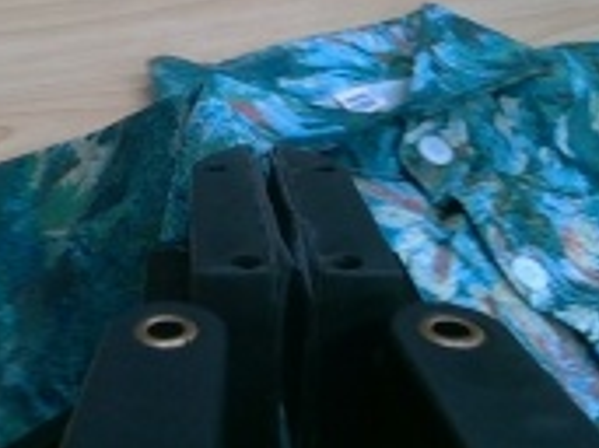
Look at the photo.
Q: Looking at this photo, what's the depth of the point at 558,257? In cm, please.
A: 27.2cm
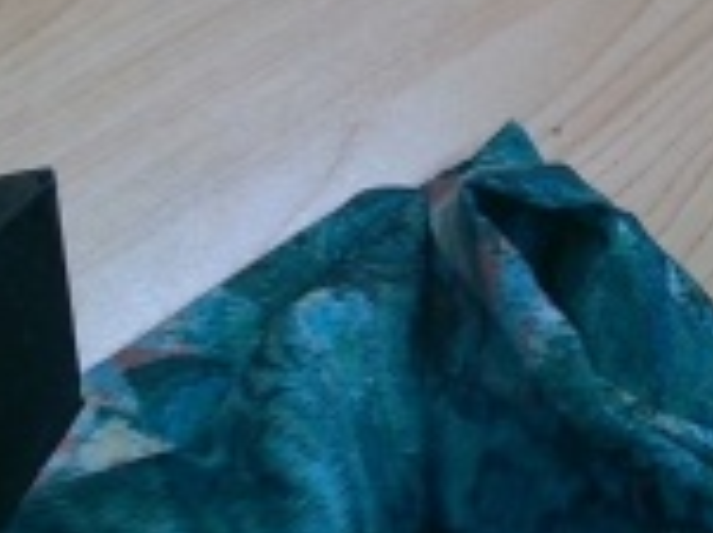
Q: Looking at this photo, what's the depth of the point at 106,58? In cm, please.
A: 20.0cm
